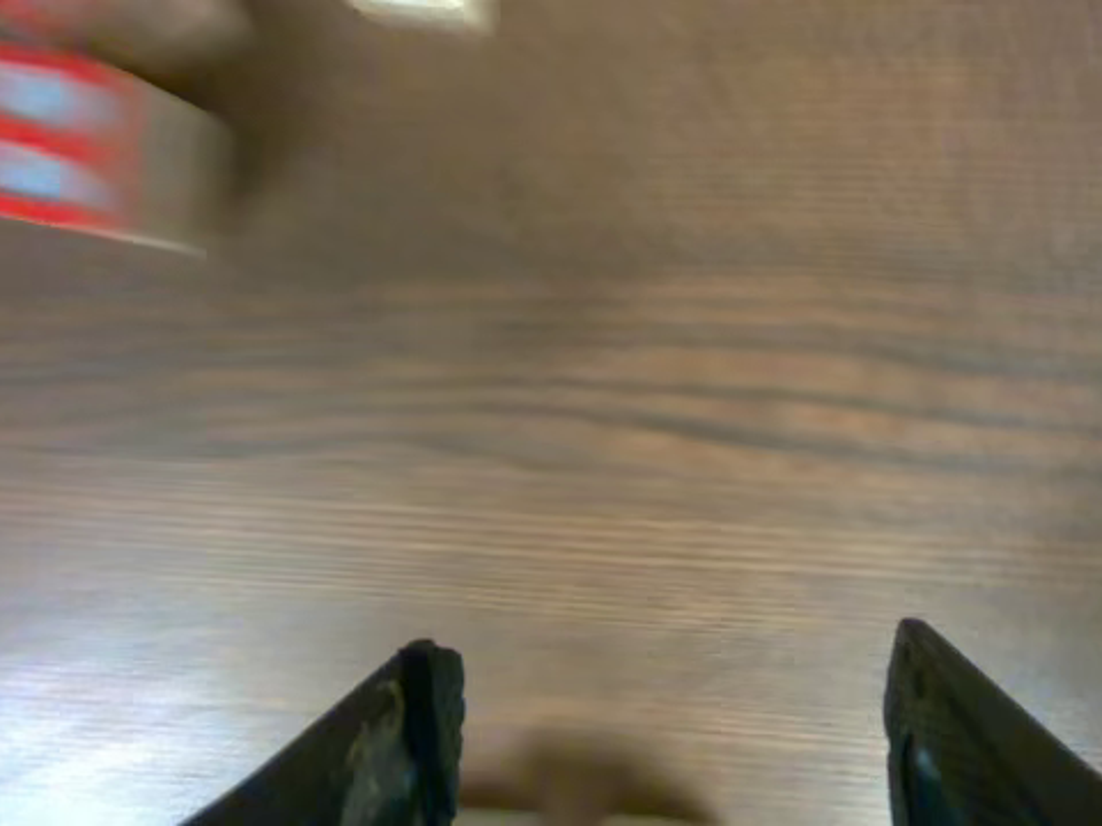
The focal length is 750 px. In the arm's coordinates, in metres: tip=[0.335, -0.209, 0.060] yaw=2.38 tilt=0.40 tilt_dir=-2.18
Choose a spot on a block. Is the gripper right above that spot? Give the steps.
Block: at (67, 147)
Where the gripper would land: (665, 543)
Error right in the image: about -0.112 m
Error up in the image: about 0.080 m
Image right, in the arm's axes = (cos(yaw), sin(yaw)) = (cos(2.38), sin(2.38)) = (-0.724, 0.690)
Image up, in the arm's axes = (-sin(yaw), cos(yaw)) = (-0.690, -0.724)
Move = error right * image right + error up * image up = -0.112 * (-0.724, 0.690) + 0.080 * (-0.690, -0.724) = (0.026, -0.135) m
Target = tip + move = (0.335, -0.209) + (0.026, -0.135) = (0.361, -0.344) m
Length of the move = sqrt(0.026^2 + (-0.135)^2) = 0.137 m
Lined up (within 0.02 m)? 0.137 >= 0.02, so no
